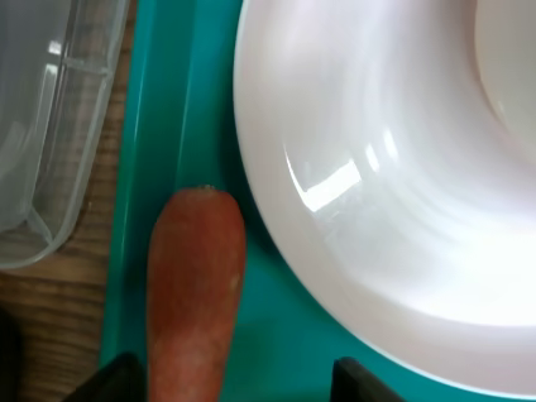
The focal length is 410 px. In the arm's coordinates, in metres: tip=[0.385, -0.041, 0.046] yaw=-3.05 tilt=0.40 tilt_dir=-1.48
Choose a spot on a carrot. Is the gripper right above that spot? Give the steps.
Carrot: at (196, 254)
Spot straight below the gripper: (236, 333)
Gap right in the image ≈ -0.011 m
Gap up in the image ≈ 0.025 m
Image right, in the arm's axes = (cos(yaw), sin(yaw)) = (cos(-3.05), sin(-3.05)) = (-0.996, -0.091)
Image up, in the arm's axes = (-sin(yaw), cos(yaw)) = (0.091, -0.996)
Move = gap right × image right + gap up × image up = -0.011 × (-0.996, -0.091) + 0.025 × (0.091, -0.996) = (0.013, -0.024) m
Target = tip + move = (0.385, -0.041) + (0.013, -0.024) = (0.398, -0.065) m
Length of the move = √(0.013² + (-0.024)²) = 0.027 m
Lined up (within 0.02 m)? 0.027 ≥ 0.02, so no
